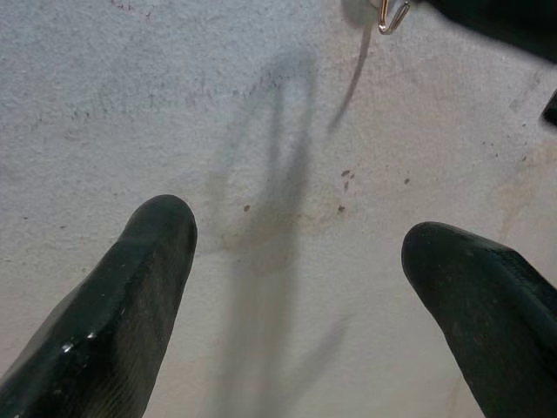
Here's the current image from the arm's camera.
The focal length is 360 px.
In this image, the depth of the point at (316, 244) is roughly 249 mm.
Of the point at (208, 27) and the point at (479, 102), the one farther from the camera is the point at (479, 102).
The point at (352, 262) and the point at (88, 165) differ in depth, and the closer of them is the point at (88, 165).
